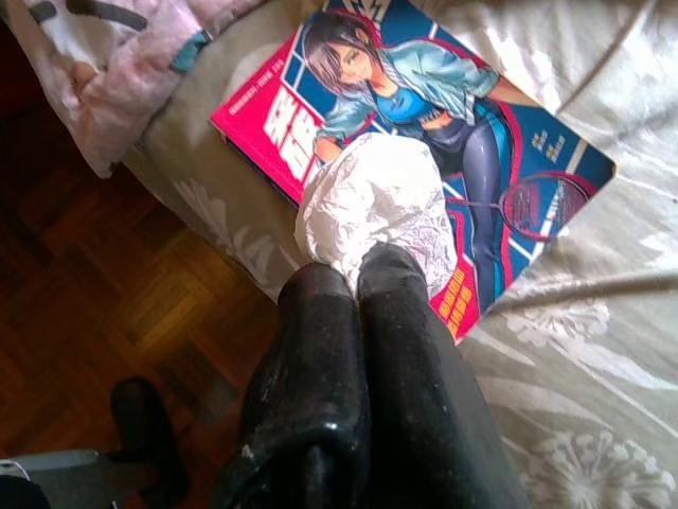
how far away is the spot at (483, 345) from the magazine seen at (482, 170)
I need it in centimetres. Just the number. 10.5
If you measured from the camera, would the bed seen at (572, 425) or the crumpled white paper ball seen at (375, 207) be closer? crumpled white paper ball
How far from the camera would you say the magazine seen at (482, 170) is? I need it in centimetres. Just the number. 25.2
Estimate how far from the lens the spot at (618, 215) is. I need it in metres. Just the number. 0.260
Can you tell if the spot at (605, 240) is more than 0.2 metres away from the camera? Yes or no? Yes
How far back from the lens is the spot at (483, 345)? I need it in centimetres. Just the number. 25.5
